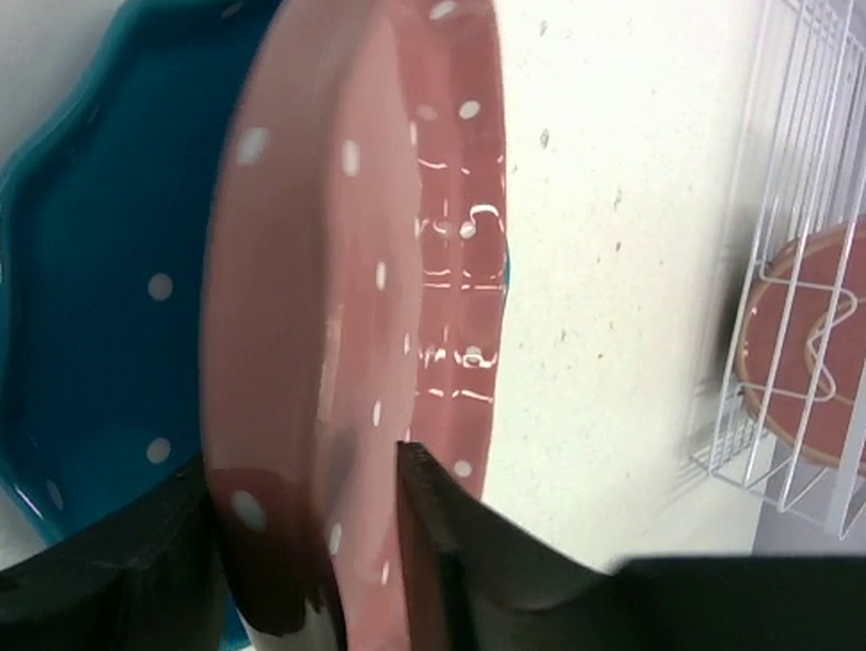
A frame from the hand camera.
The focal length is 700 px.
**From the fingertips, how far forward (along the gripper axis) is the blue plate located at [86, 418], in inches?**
~0.7 in

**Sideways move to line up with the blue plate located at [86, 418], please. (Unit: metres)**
left: 0.057 m

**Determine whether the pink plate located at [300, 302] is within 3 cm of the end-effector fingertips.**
nope

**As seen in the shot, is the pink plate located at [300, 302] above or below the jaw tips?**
above

